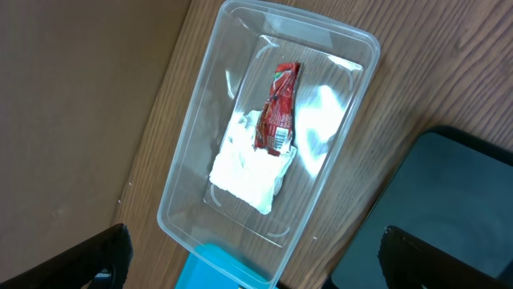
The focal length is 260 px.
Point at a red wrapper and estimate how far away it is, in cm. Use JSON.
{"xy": [273, 137], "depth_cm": 35.7}
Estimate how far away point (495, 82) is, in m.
0.290
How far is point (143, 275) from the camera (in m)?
0.529
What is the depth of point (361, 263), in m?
0.359
